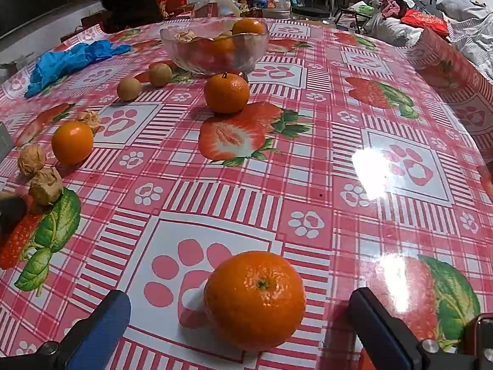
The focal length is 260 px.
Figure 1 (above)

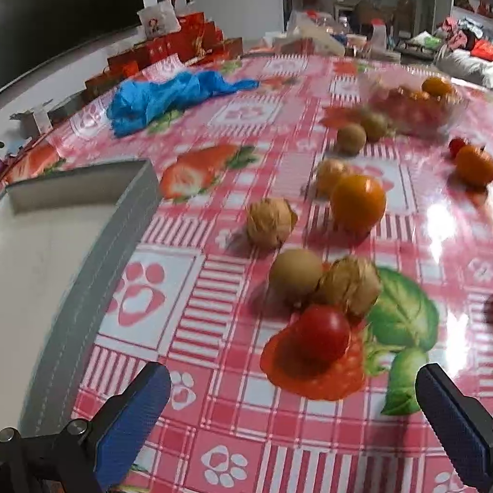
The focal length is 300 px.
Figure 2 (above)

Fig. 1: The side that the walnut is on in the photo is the left.
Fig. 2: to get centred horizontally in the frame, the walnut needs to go left.
